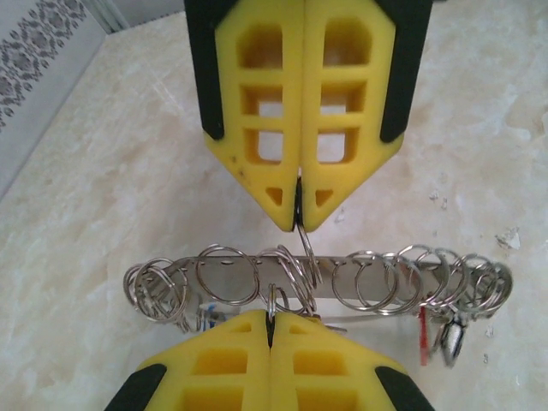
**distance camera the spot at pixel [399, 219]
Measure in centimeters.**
Approximately 25.4cm.

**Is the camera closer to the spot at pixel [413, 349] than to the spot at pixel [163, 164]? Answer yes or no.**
Yes.

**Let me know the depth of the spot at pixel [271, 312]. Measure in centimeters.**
Approximately 9.0cm.

